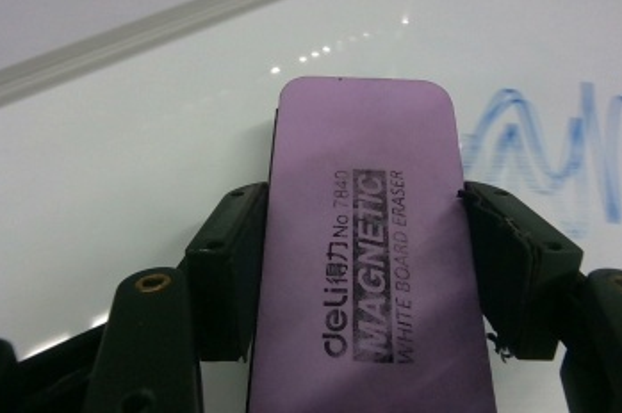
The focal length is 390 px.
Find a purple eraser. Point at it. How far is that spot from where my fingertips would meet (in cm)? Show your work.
Where the fingertips would meet: pixel (361, 225), depth ≈ 11.4 cm
Purple eraser: pixel (371, 339), depth ≈ 7.5 cm
Ahead = object depth - fingertip depth = 7.5 - 11.4 = -3.9 cm
Right of the fingertips ≈ -0.1 cm
Down from the fingertips ≈ 2.0 cm
Straight-line distance = √(ahead² + right² + down²) = √((-3.9)² + (-0.1)² + 2.0²) = 4.4 cm
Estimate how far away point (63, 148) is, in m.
0.14
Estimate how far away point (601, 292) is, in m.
0.06
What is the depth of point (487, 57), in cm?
15.7
